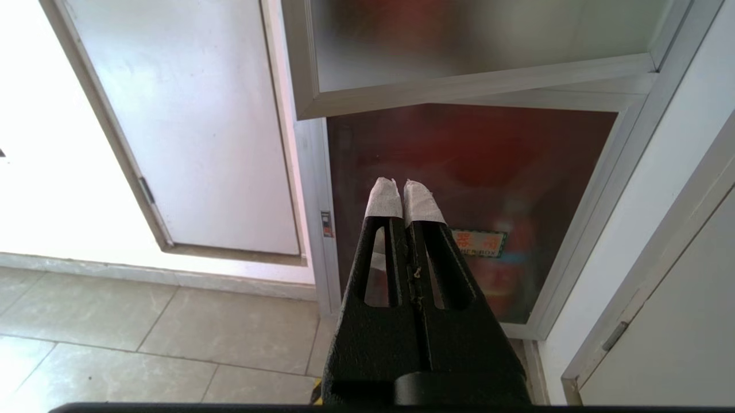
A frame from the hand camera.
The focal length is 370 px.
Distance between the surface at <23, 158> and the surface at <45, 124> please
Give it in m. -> I'd say 0.203 m.
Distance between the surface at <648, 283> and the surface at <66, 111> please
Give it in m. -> I'd say 1.484 m.
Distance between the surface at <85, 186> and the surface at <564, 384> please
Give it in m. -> I'd say 1.554 m.
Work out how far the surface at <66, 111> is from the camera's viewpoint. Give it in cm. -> 105.8 cm or so.
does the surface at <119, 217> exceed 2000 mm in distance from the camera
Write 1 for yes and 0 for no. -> 0
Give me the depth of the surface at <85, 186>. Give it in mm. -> Roughly 1227 mm.
